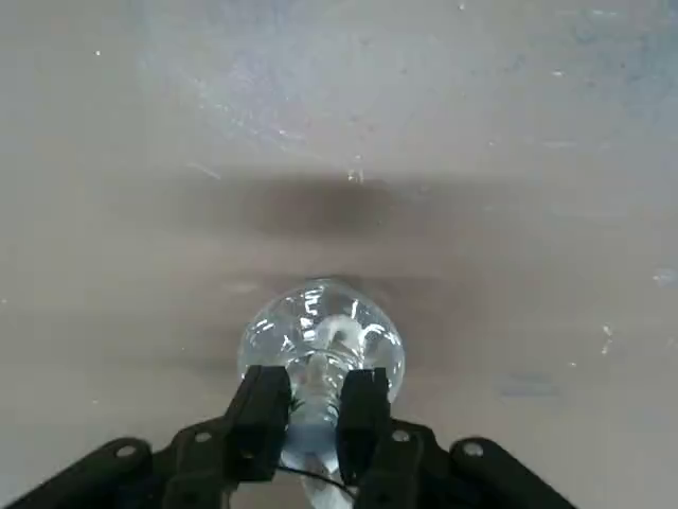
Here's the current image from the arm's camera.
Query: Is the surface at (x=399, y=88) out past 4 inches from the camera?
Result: yes
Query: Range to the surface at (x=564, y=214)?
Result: roughly 8.6 inches
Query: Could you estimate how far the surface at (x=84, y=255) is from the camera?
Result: roughly 8.9 inches
